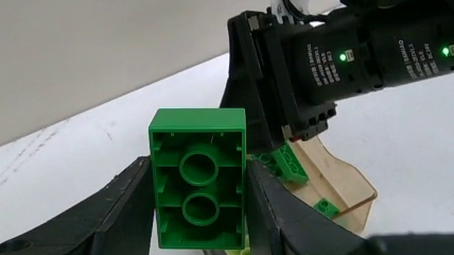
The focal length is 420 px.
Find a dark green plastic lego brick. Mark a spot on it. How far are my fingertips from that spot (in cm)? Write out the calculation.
Where the fingertips would meet: pixel (198, 167), depth: about 14.9 cm
Dark green plastic lego brick: pixel (198, 152), depth: about 13.4 cm
Forward = object depth - fingertip depth = 13.4 - 14.9 = -1.5 cm
Right of the fingertips: about 0.1 cm
Down from the fingertips: about -0.6 cm
Straight-line distance = sqrt(forward^2 + right^2 + down^2) = sqrt((-1.5)^2 + 0.1^2 + (-0.6)^2) = 1.6 cm
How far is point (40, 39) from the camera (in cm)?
50.3
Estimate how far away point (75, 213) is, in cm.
9.6
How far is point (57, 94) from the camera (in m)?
0.560
